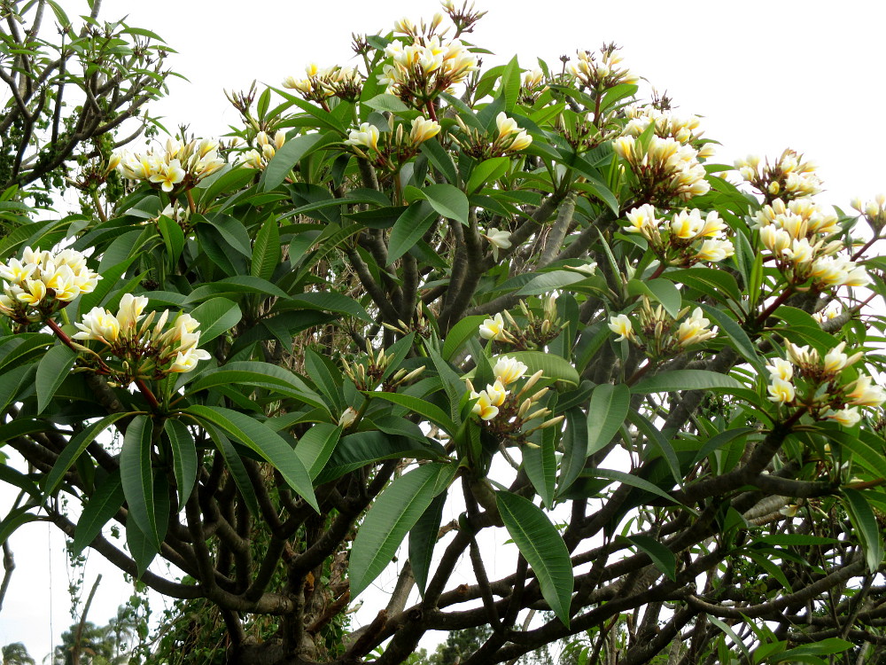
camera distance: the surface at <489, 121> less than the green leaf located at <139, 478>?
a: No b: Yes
a

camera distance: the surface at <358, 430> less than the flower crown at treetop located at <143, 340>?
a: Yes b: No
b

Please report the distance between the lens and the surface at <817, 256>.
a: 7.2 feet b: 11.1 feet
a

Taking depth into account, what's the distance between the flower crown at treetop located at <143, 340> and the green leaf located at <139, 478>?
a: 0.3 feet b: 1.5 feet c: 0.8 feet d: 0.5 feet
c

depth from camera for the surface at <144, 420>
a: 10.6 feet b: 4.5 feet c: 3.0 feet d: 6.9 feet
d

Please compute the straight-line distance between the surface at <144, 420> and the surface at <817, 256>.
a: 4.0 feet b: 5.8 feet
a

